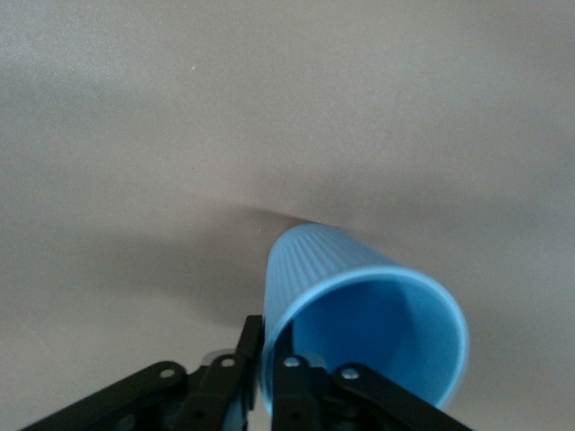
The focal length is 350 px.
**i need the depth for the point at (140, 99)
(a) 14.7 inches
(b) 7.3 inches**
(b)

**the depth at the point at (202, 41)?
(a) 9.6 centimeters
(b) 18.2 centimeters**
(b)

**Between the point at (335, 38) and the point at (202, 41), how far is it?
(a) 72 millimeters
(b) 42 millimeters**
(a)

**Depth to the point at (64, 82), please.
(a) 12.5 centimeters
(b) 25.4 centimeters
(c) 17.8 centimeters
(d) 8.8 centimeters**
(c)

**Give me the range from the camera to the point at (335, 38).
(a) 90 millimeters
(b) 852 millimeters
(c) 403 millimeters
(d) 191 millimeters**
(d)

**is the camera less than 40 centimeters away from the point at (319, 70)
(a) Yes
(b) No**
(a)

